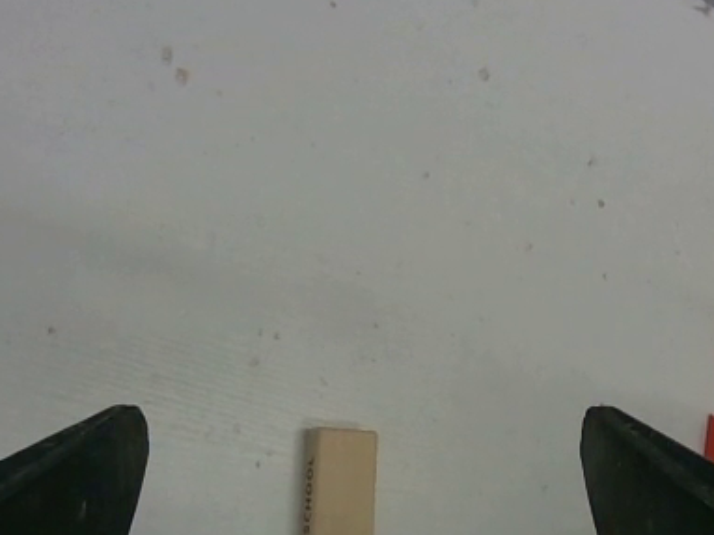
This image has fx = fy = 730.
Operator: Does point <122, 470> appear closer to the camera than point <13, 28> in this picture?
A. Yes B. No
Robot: A
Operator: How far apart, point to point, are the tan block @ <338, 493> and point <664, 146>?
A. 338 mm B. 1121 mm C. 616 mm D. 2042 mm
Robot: A
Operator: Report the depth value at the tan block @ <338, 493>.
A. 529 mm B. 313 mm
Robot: B
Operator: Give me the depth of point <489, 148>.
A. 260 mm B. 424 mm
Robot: B
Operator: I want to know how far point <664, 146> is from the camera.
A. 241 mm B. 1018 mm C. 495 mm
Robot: C
